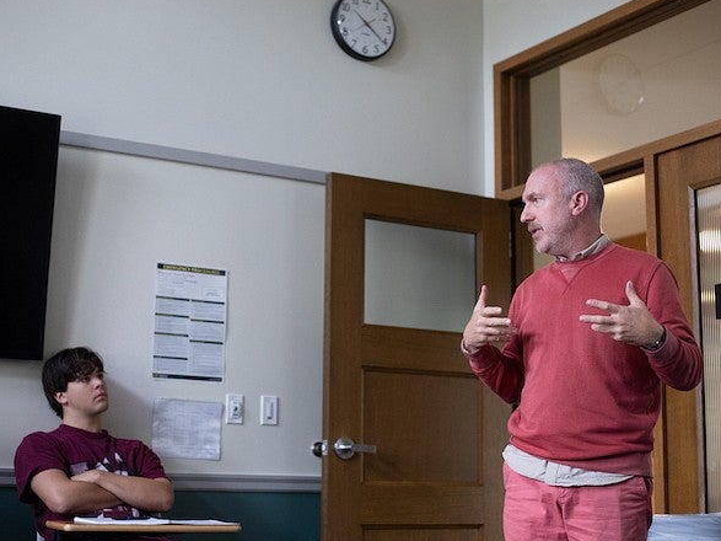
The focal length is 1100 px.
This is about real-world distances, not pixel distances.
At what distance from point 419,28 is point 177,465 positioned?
2.15 metres

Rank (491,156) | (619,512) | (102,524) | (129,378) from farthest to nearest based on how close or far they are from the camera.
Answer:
1. (491,156)
2. (129,378)
3. (102,524)
4. (619,512)

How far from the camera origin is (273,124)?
4.35 m

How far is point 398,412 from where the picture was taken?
418cm

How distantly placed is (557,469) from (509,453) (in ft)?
0.59

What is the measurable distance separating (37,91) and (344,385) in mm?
1515

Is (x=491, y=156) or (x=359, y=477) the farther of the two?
(x=491, y=156)

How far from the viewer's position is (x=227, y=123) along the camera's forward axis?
13.9 feet

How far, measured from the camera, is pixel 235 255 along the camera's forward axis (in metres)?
4.19

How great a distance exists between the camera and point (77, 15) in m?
4.00

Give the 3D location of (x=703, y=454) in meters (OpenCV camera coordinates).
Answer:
(1.15, 0.62, 3.69)

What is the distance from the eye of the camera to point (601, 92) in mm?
4419

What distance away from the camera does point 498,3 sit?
4955 mm

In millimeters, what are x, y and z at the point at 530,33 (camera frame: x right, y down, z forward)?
(729, -1016, 4728)

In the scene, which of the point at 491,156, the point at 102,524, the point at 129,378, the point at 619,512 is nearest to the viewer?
the point at 619,512

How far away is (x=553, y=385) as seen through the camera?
232cm

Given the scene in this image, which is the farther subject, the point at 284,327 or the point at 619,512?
the point at 284,327

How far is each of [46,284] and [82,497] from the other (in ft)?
2.69

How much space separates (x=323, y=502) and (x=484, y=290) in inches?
66.1

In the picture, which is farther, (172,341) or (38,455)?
(172,341)

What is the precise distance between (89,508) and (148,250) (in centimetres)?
109

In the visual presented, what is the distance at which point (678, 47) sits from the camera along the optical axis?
4.06 m

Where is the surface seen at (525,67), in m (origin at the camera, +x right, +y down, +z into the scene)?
(0.72, -0.88, 4.79)
